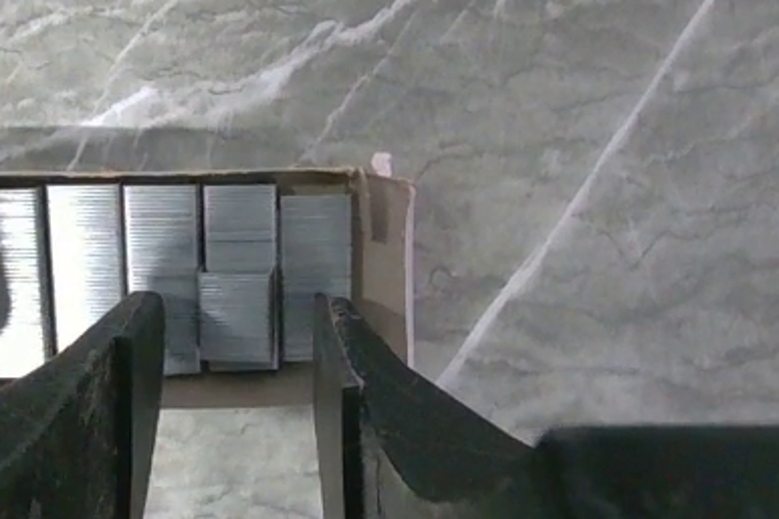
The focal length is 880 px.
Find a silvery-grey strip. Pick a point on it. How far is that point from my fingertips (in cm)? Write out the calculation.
Where the fingertips would meet: pixel (236, 318), depth ~ 14.9 cm
Silvery-grey strip: pixel (85, 221), depth ~ 15.0 cm
Forward = object depth - fingertip depth = 15.0 - 14.9 = 0.1 cm
Right of the fingertips ~ -2.6 cm
Down from the fingertips ~ -1.6 cm
Straight-line distance = sqrt(forward**2 + right**2 + down**2) = sqrt(0.1**2 + (-2.6)**2 + (-1.6)**2) = 3.1 cm
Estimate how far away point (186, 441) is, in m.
0.168
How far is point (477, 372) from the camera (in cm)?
16.7
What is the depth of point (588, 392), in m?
0.169
